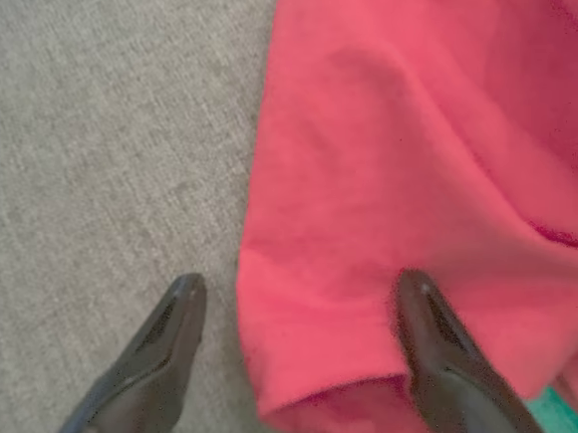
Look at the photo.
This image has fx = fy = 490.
Tell me how far into the scene the spot at pixel (358,36) sits, measured from the camera.
[A] 109 millimetres
[B] 51 millimetres
[C] 24 millimetres
[A] 109 millimetres
For my depth test, please say which of the spot at pixel (73,13) and the spot at pixel (266,226) is the farther object.
[A] the spot at pixel (266,226)
[B] the spot at pixel (73,13)
[B] the spot at pixel (73,13)
Camera-to-spot at pixel (373,149) range?
[A] 39 millimetres
[B] 105 millimetres
[C] 64 millimetres
[B] 105 millimetres
Could you tell me how far apart the spot at pixel (266,226) and the spot at pixel (373,149) really are?
[A] 28 millimetres
[B] 14 millimetres
[A] 28 millimetres
I'm wondering how far the spot at pixel (422,203) is from the spot at pixel (190,258).
[A] 70 millimetres
[B] 34 millimetres
[C] 49 millimetres
[C] 49 millimetres
How far back from the lens is the spot at pixel (271,388)?
[A] 127 millimetres
[B] 36 millimetres
[C] 83 millimetres
[D] 54 millimetres
[C] 83 millimetres
